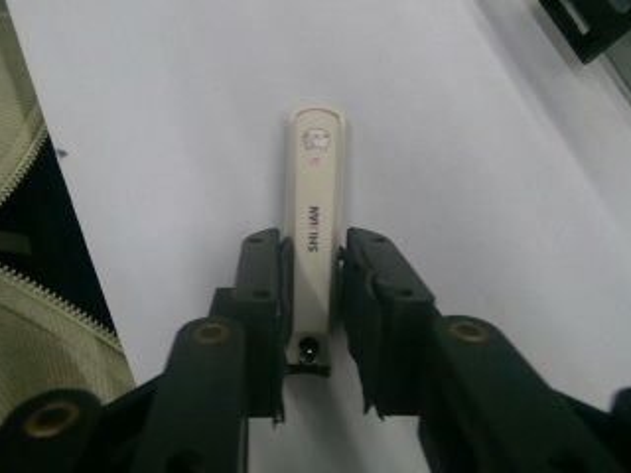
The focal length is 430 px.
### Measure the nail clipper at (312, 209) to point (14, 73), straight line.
My estimate is 170 mm.

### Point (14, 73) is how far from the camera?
Point (14, 73) sits about 177 mm away.

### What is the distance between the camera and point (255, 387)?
Point (255, 387) sits about 71 mm away.

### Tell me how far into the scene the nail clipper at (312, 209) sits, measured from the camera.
Its depth is about 93 mm.

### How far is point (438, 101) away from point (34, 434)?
They're about 120 mm apart.

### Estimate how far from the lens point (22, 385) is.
Maybe 122 mm.

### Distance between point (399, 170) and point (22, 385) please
Close to 128 mm.

